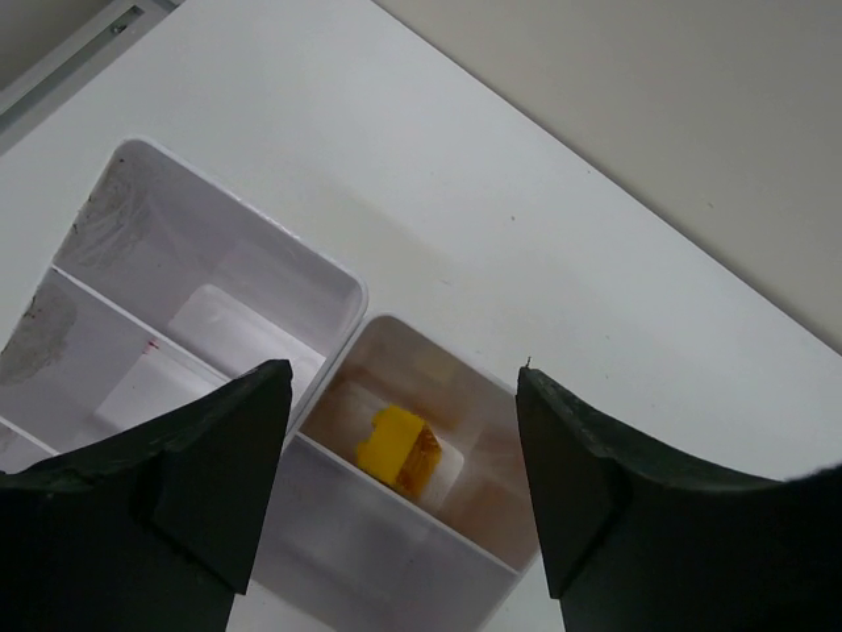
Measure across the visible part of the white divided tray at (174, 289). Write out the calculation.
Actual size ≈ 18.9 cm
Edges: (43, 279), (500, 599)
Apparent size = √((500 − 43)² + (599 − 279)²) = 558 px
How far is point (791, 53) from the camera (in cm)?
25.0
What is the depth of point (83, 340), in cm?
20.8
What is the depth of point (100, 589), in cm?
6.8
